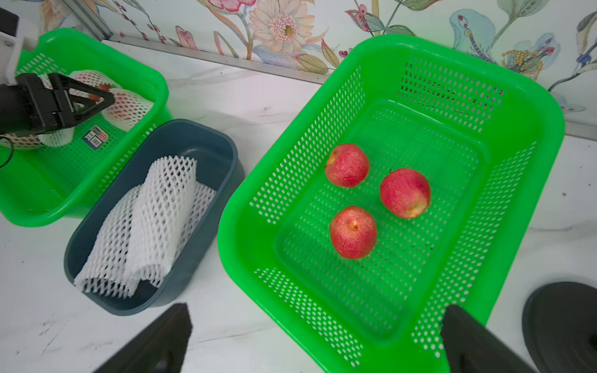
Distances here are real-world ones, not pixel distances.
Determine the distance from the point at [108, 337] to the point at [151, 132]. It comes to 271 millimetres.
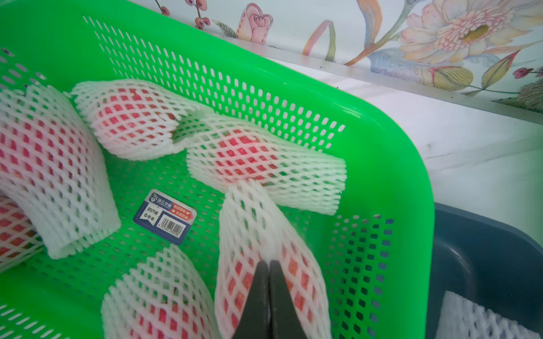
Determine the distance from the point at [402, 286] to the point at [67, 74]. It comes to 326 millimetres.
